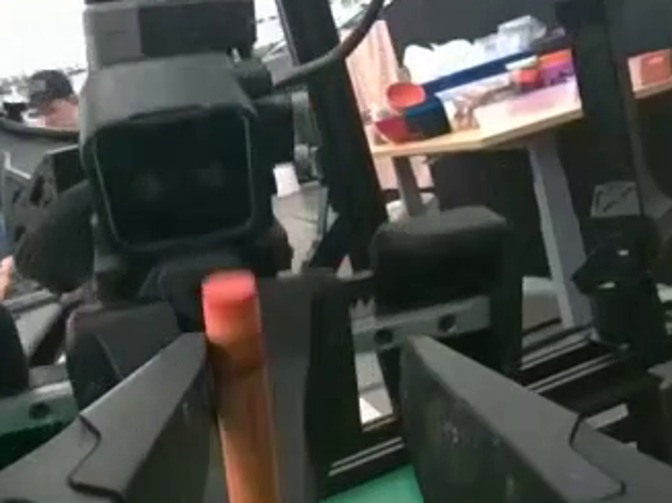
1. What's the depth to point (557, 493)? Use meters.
0.064
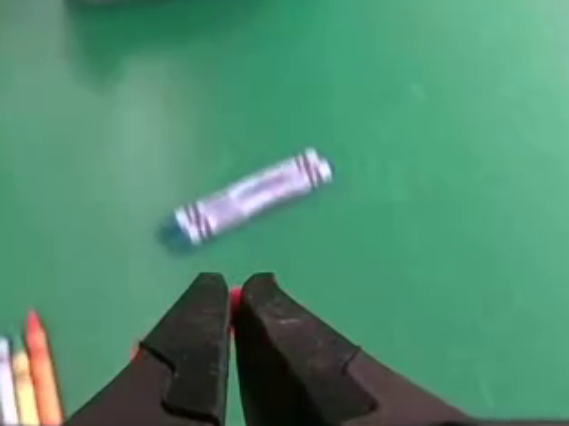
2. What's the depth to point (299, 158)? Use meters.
0.304
